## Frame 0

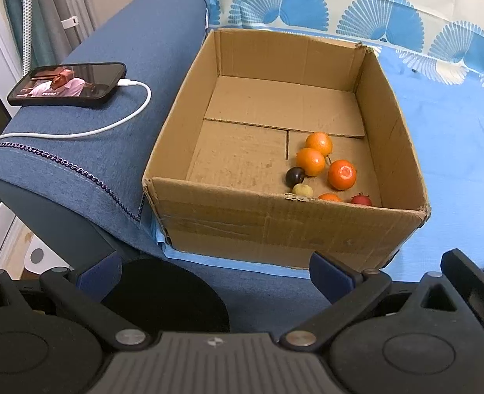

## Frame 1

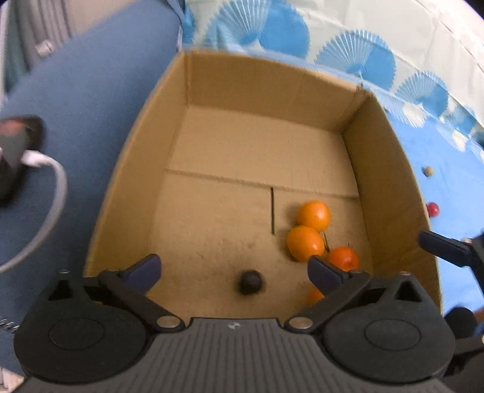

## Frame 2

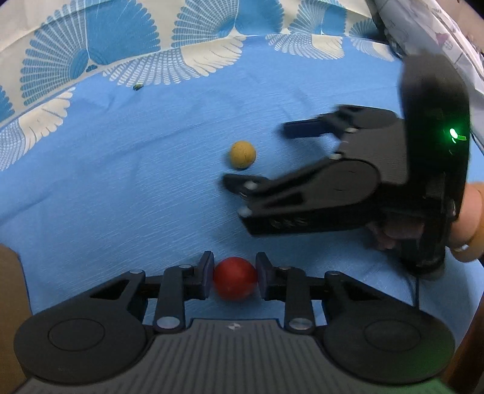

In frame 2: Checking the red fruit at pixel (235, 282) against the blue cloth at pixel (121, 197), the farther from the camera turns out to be the blue cloth.
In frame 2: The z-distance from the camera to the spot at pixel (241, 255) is 167 millimetres.
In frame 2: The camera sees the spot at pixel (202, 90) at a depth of 270 millimetres.
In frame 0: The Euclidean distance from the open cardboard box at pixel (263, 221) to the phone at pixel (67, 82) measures 280 millimetres.
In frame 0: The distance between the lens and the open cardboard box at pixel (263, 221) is 276 millimetres.
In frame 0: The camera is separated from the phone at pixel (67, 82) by 283 millimetres.
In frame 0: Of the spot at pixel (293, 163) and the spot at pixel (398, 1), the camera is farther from the spot at pixel (398, 1).
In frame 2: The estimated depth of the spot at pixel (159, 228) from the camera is 174 millimetres.
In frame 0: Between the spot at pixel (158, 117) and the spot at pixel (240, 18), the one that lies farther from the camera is the spot at pixel (240, 18).
